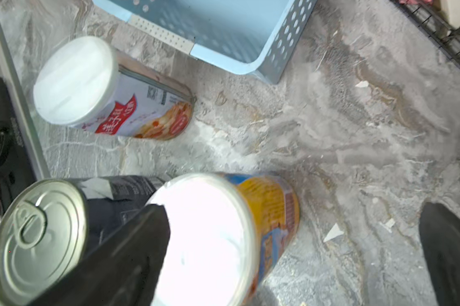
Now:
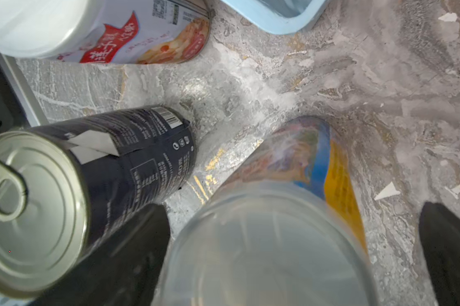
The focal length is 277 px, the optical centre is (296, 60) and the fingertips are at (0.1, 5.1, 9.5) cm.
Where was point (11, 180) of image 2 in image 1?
[37, 215]
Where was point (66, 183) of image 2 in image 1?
[74, 214]
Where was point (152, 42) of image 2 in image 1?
[146, 118]
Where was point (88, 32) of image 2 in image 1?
[105, 106]
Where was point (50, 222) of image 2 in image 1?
[58, 245]
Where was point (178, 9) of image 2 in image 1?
[166, 94]
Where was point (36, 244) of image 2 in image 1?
[43, 265]
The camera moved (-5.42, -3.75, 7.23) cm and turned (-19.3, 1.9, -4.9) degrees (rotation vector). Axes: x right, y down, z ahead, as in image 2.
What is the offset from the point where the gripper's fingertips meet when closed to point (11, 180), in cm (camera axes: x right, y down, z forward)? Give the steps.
Match in image 1: (37, 215)
Lens distortion: small
Corrected for the turn = (37, 215) rotated by (19.3, -1.9, 4.9) degrees = (41, 91)
Shift in y = 91 − 180 = -89 px
Pixels from centre = 91 − 60 = 31 px
Depth = (focal length × move down − pixels from centre × move ahead) / shift = (277 × (-3.75) − 31 × 7.23) / (-89) = (-1038.75 − 224.13) / (-89) = -1262.88 / (-89) = 14.2 cm
Right of the camera ≈ -14.7 cm
Down from the camera ≈ 5.8 cm
From the fingertips = (right, down, depth) − fingertips = (-14.7, 5.8, 14.2) − (0.1, 5.1, 9.5) = (-14.8, 0.7, 4.7) cm
Between the fingers? no
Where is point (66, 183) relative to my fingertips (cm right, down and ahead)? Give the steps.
Match in image 1: (74, 214)
Lens distortion: small
Corrected for the turn = (74, 214) rotated by (19.3, -1.9, 4.9) degrees = (76, 93)
Shift in y = 93 − 183 = -90 px
Pixels from centre = 93 − 60 = 33 px
Depth = (focal length × move down − pixels from centre × move ahead) / shift = (277 × (-3.75) − 33 × 7.23) / (-90) = (-1038.75 − 238.59) / (-90) = -1277.34 / (-90) = 14.2 cm
Right of the camera ≈ -11.8 cm
Down from the camera ≈ 5.9 cm
From the fingertips = (right, down, depth) − fingertips = (-11.8, 5.9, 14.2) − (0.1, 5.1, 9.5) = (-11.9, 0.8, 4.7) cm
Between the fingers? no
